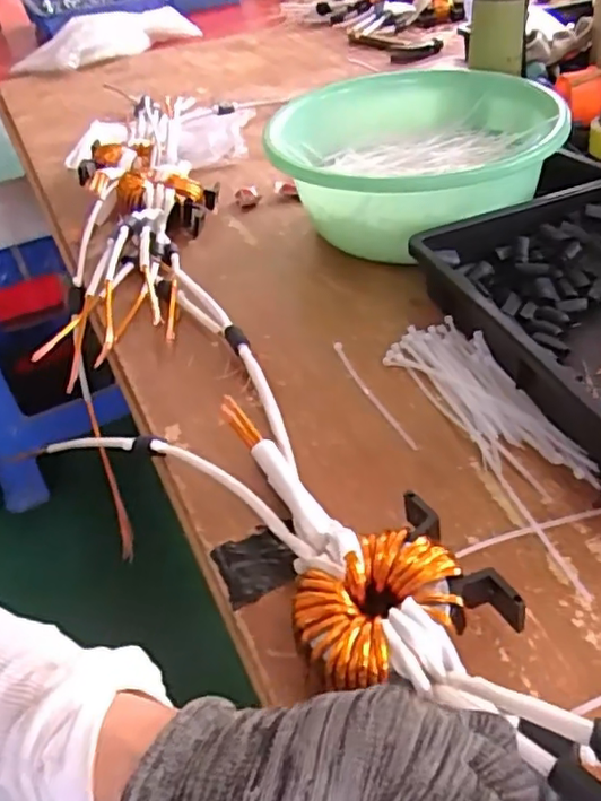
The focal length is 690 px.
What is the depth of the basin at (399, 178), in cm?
75.7
